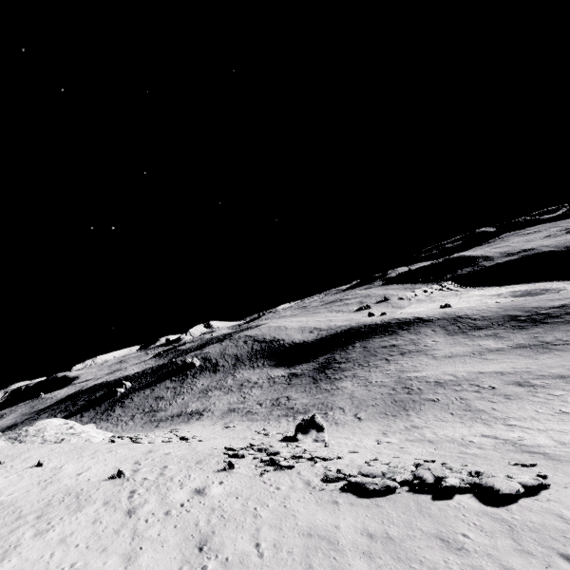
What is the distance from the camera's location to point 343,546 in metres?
10.7

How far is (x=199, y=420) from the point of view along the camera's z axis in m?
57.5

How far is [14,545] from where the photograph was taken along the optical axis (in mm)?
12387

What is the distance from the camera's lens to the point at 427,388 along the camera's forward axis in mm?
36321

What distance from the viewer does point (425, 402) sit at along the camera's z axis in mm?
32474

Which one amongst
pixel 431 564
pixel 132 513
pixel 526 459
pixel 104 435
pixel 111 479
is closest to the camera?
pixel 431 564

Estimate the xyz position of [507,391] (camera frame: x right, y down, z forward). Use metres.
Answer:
(22.08, 10.71, 29.80)

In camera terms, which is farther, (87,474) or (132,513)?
(87,474)

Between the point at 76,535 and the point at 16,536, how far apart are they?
2663 mm

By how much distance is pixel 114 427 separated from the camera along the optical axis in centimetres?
7117

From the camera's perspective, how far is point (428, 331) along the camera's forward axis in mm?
67395

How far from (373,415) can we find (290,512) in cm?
2266

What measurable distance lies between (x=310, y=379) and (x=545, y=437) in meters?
44.9

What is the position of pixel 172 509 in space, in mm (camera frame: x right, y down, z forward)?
(-5265, 10608, 14358)

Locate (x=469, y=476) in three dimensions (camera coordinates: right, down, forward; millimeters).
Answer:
(9059, 9434, 14768)

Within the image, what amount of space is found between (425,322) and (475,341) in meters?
19.1

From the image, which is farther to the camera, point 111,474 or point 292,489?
point 111,474

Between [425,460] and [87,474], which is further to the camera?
[87,474]

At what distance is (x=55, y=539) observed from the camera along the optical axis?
12.7m

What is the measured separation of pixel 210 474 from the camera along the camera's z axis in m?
18.6

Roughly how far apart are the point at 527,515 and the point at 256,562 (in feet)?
32.9

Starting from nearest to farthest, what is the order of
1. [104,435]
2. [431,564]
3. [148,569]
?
1. [431,564]
2. [148,569]
3. [104,435]

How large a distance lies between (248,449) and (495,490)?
17466 millimetres
